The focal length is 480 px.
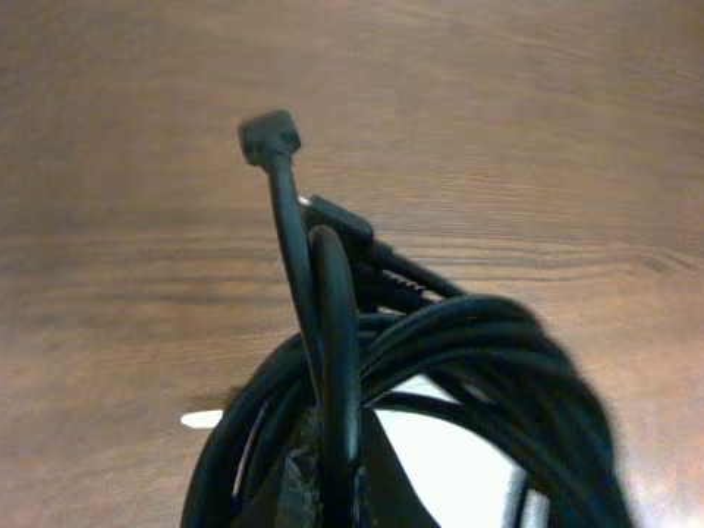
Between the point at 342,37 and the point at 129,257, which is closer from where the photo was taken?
the point at 129,257

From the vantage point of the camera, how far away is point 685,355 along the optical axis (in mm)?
430

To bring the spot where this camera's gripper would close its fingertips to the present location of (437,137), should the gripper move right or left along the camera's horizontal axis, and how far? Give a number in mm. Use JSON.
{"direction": "right", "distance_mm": 56}

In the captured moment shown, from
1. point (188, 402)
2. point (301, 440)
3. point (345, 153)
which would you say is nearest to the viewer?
point (301, 440)

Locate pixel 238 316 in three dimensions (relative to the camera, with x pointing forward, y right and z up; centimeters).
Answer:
(23.6, -5.6, -2.6)

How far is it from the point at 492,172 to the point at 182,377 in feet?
0.77

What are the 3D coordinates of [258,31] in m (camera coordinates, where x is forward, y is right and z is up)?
(0.249, -0.049, 0.122)

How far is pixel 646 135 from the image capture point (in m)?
0.42

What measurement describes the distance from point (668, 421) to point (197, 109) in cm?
44.6

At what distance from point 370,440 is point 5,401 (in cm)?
18.2

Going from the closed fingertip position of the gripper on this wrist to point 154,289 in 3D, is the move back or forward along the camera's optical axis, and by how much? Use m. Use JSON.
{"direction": "forward", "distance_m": 0.123}

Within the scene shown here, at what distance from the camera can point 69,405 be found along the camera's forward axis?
0.654 feet

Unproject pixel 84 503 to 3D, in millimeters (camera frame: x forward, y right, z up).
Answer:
(200, -114, -102)

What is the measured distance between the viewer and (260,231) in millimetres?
244

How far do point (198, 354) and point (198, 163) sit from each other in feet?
0.30

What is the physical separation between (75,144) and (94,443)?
130mm

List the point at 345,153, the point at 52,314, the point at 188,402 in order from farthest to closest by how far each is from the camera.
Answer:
the point at 345,153 → the point at 188,402 → the point at 52,314

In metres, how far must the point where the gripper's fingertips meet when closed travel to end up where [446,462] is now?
0.23

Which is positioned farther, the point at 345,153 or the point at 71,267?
the point at 345,153

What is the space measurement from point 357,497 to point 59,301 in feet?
0.61

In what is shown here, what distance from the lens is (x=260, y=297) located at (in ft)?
0.80

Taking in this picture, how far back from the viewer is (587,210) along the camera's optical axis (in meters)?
0.37

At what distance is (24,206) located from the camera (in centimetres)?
19.5

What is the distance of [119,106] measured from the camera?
21.5 centimetres

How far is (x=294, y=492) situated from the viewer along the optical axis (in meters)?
0.06

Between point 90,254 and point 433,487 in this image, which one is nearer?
point 90,254

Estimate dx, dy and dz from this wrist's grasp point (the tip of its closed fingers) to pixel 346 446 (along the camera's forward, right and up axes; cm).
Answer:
(-2.0, 0.1, 0.5)
